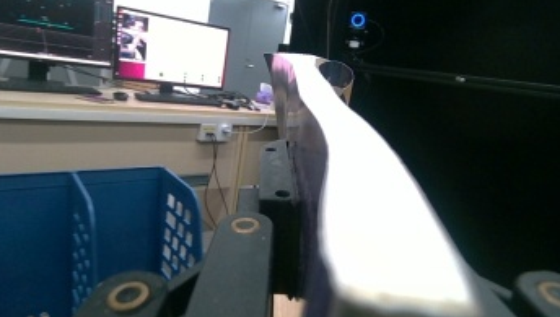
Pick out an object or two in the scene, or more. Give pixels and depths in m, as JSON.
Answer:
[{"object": "box", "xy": [21, 231], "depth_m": 0.287}]

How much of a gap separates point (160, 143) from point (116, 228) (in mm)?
1324

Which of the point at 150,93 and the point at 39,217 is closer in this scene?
the point at 39,217

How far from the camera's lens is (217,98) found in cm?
203.8

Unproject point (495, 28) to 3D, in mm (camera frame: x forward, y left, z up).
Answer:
(1208, -733, 444)

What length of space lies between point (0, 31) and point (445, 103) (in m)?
1.85

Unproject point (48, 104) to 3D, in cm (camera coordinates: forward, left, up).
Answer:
(128.6, 87.4, 20.2)

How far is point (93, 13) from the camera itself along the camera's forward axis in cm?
162.3

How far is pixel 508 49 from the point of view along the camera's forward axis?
1.17 m

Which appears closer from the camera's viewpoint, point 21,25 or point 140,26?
point 21,25

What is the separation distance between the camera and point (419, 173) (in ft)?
4.84

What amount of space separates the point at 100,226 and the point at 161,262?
2.89 inches

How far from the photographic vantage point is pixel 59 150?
134.4 centimetres

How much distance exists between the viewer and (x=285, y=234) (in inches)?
3.46

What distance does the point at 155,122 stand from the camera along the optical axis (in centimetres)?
155.4

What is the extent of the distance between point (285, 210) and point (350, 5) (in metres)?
1.75

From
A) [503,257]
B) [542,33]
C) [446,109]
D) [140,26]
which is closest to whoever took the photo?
[542,33]

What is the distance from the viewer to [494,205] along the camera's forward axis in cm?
122.7
